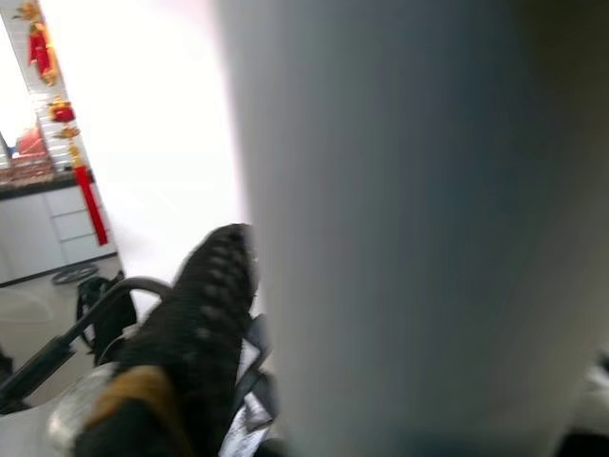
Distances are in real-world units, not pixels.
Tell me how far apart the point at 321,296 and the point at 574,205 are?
4.7 centimetres

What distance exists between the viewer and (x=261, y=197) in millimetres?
69

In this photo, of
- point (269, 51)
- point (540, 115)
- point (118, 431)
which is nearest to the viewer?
point (540, 115)

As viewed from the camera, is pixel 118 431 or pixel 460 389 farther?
pixel 118 431

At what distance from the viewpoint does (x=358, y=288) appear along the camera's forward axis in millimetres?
68

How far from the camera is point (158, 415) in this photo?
0.08m

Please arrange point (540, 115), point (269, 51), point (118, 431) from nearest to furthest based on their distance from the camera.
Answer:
point (540, 115) < point (269, 51) < point (118, 431)

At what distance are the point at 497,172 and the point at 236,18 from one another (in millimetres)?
50

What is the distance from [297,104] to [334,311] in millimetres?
38

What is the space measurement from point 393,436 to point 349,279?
0.03 m

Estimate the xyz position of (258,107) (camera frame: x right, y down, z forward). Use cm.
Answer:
(-0.8, -1.9, 6.2)

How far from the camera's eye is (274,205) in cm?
6.9

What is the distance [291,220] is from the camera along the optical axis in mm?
67

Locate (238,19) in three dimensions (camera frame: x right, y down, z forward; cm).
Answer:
(-1.1, -3.3, 6.3)

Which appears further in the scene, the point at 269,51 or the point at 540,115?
the point at 269,51

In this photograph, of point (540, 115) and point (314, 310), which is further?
point (314, 310)

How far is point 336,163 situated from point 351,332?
0.03 metres

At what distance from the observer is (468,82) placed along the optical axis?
3.5 centimetres

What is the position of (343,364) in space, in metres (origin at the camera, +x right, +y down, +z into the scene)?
(0.007, 0.027, 0.074)

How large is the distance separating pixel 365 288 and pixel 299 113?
3.1 centimetres

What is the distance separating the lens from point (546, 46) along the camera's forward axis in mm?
32

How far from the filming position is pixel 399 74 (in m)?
0.04

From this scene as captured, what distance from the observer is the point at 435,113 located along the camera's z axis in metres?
0.04
